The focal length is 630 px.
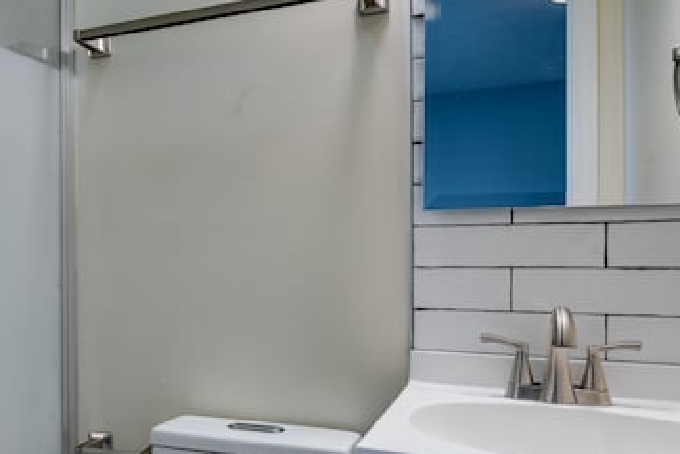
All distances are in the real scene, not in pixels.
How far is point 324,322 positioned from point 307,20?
2.01 ft

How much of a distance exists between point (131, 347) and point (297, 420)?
1.40ft

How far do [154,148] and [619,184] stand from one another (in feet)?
3.05

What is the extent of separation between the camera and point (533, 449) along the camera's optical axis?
1.07 m

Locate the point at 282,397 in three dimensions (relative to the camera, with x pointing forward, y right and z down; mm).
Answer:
(1291, -121, 355)

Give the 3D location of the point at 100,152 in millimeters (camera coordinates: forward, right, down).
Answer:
(1445, -563, -175)

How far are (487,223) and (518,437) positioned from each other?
1.25 ft

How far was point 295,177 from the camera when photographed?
131 centimetres

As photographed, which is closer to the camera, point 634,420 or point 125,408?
point 634,420

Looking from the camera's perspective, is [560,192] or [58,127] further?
[58,127]

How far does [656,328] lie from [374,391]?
0.50m

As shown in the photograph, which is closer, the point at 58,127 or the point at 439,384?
the point at 439,384

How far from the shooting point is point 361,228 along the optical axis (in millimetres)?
1270

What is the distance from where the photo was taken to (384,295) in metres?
1.25

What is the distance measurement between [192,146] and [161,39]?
0.26 meters

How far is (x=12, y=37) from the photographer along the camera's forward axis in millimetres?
1343

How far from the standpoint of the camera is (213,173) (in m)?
1.36

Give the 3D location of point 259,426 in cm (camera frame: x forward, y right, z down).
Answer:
(121, -16, 39)

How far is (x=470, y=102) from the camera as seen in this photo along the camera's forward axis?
123 cm

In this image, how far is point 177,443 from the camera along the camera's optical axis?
3.79ft

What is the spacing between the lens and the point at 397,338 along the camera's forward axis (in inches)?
48.8
